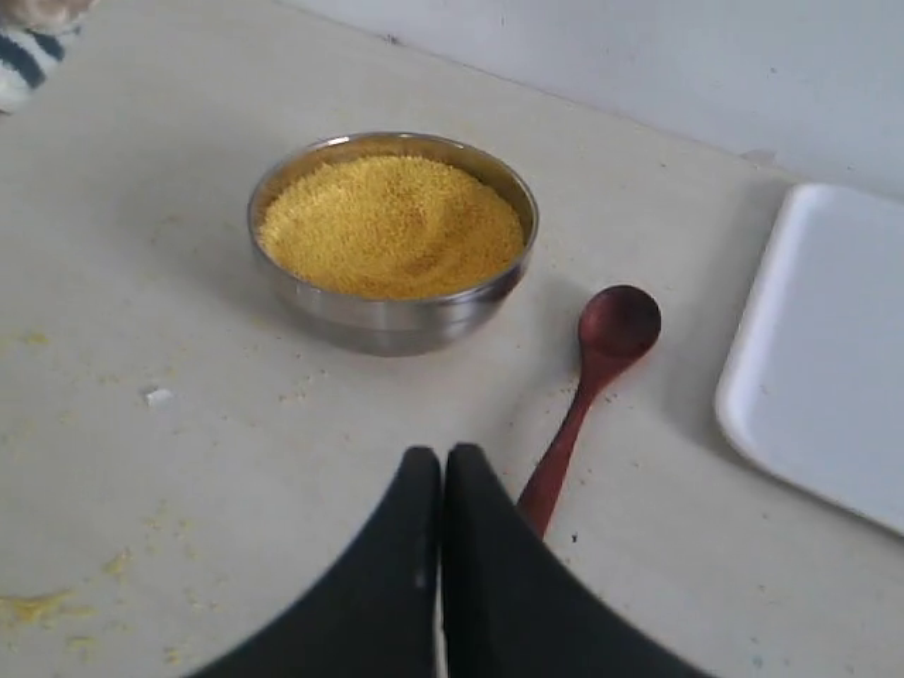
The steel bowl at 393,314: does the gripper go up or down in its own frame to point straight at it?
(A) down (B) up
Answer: (A)
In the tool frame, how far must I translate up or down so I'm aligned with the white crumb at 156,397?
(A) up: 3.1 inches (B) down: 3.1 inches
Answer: (B)
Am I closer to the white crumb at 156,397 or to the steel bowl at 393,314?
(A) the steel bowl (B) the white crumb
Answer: (A)
